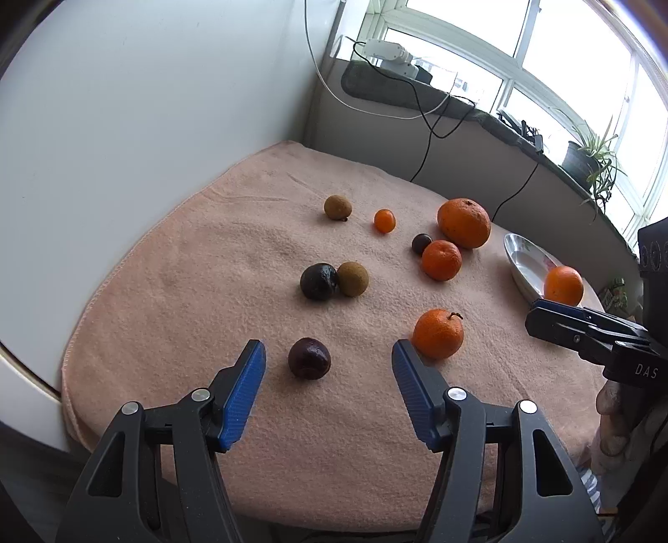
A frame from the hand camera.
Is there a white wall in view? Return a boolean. True
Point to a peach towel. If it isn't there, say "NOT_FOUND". (x=175, y=317)
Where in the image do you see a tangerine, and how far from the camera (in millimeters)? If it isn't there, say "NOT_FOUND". (x=439, y=333), 157 mm
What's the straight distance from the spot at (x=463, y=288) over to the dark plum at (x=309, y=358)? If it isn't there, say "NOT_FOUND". Roughly 191 mm.
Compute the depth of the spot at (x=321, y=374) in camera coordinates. Roughly 137 mm.
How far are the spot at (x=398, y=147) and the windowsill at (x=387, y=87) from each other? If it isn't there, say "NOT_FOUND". Roughly 140 mm.
